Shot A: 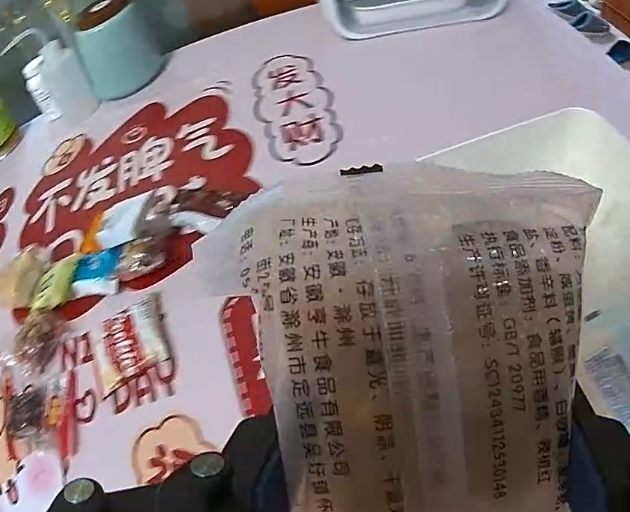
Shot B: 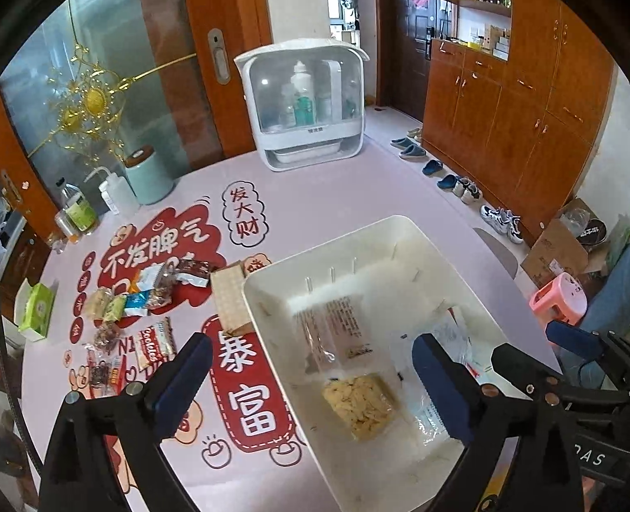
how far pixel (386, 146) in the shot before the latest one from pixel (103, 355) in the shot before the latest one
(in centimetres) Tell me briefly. Just about 33.5 centimetres.
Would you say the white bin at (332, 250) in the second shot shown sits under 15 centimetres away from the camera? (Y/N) N
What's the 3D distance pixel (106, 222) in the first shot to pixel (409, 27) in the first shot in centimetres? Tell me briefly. About 44.3 centimetres, straight-line.
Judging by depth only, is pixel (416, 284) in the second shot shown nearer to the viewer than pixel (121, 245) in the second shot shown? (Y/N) Y
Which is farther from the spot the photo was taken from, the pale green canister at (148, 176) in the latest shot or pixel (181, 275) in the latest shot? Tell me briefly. My answer is the pale green canister at (148, 176) in the latest shot.
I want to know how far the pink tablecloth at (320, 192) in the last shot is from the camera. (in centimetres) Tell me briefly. Looks like 52.3 centimetres.
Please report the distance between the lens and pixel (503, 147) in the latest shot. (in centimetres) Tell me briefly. Its depth is about 123.4 centimetres.
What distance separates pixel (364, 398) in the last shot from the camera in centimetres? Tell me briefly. 25.0 centimetres.
